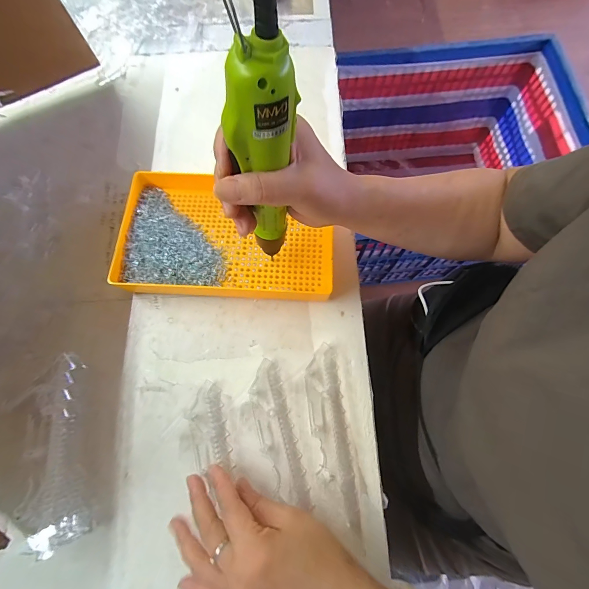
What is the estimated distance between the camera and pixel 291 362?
34.6cm

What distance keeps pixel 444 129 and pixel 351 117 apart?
1.233ft

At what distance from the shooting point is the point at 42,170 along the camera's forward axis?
418 millimetres

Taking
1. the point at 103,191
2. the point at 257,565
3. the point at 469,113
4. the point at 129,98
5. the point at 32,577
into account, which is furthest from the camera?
the point at 469,113

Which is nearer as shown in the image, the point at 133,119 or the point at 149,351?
the point at 149,351

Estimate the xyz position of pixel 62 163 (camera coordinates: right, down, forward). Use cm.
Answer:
(-31.7, -17.9, 42.6)

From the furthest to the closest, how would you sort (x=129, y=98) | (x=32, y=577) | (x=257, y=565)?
1. (x=129, y=98)
2. (x=32, y=577)
3. (x=257, y=565)

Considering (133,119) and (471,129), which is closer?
(133,119)

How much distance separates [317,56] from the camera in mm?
480

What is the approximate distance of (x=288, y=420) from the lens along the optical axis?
1.078ft

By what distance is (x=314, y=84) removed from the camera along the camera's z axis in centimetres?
46.5

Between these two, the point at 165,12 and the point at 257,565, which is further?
the point at 165,12

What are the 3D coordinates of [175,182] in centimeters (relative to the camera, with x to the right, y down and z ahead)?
(-14.9, -13.9, 38.7)

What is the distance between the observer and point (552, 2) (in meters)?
1.53

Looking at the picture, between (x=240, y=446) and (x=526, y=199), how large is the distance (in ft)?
1.19

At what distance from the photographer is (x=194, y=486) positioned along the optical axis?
282 mm

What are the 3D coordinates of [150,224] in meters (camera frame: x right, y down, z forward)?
(-0.171, -0.083, 0.369)

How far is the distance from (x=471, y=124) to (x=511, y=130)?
147 mm

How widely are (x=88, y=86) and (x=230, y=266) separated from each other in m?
0.38

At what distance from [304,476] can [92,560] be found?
0.703ft

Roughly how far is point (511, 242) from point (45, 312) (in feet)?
1.69

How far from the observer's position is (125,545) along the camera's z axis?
0.965 ft

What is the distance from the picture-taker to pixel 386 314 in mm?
547
